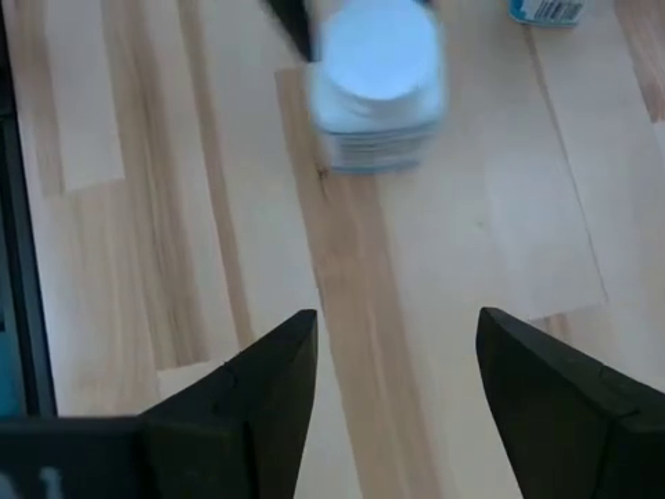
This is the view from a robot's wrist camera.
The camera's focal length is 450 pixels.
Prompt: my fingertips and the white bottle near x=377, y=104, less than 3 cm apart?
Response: no

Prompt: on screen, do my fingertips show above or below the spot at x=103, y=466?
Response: above

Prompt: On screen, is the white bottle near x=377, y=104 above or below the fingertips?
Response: above

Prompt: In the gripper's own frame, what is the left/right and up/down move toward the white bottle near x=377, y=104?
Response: left 0.4 cm and up 4.9 cm

